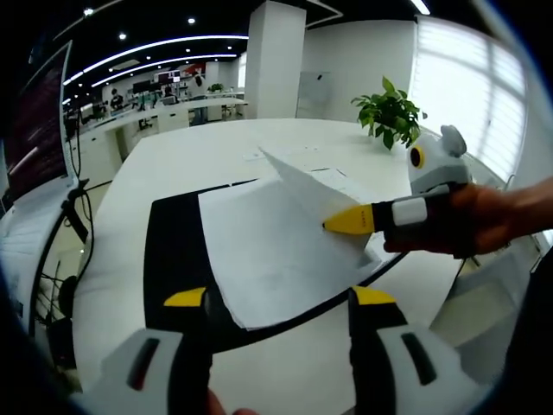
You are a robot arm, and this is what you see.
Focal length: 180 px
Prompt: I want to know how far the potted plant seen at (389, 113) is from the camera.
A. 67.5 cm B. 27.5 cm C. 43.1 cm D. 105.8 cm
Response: A. 67.5 cm

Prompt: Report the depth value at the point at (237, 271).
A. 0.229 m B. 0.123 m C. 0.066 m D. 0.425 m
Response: A. 0.229 m

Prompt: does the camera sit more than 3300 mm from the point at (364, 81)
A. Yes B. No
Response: B. No

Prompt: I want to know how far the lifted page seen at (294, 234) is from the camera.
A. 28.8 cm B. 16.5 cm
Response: A. 28.8 cm

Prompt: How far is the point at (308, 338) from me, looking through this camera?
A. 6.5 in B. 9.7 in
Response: A. 6.5 in

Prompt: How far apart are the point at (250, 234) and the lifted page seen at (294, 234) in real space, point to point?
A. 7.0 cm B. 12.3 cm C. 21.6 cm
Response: A. 7.0 cm

